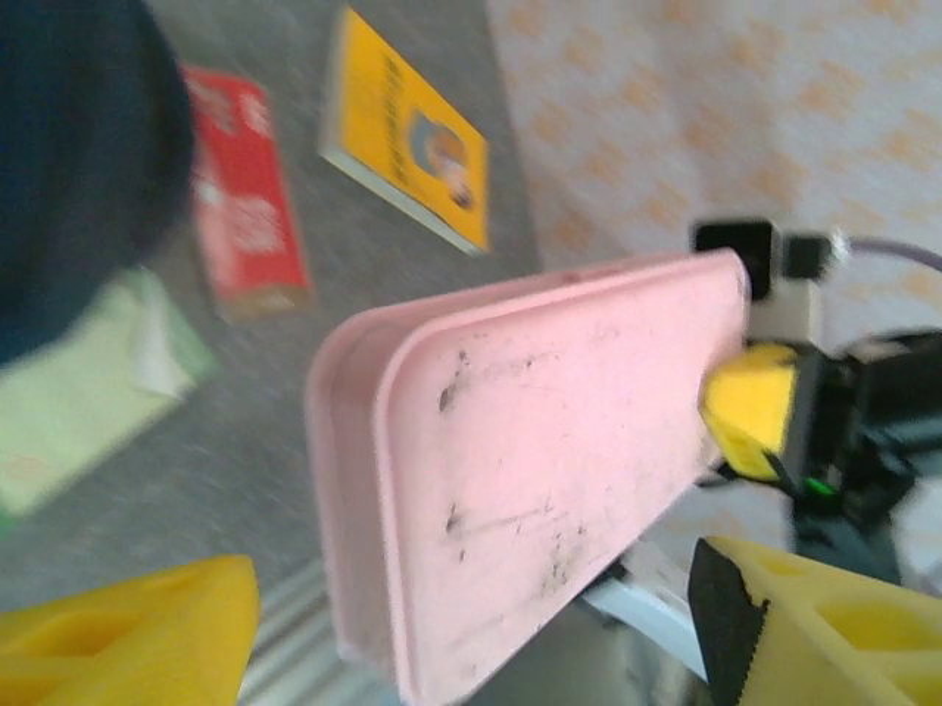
Question: Please give the horizontal and the vertical move that line up the jaws with the red book.
1) left: 15.4 cm, then up: 0.1 cm
2) right: 15.4 cm, then up: 0.1 cm
Answer: 1) left: 15.4 cm, then up: 0.1 cm

Question: Please check if the fingers are aligned to the case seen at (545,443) within 3.5 cm.
1) Yes
2) No
Answer: 1) Yes

Question: Tell me how far into the scene the case sits, measured from the camera.
1) 64.4 cm
2) 29.8 cm
3) 13.8 cm
4) 138.8 cm
Answer: 3) 13.8 cm

Question: Determine the axial distance between the fingertips and the red book.
1) 32.3 cm
2) 60.4 cm
Answer: 1) 32.3 cm

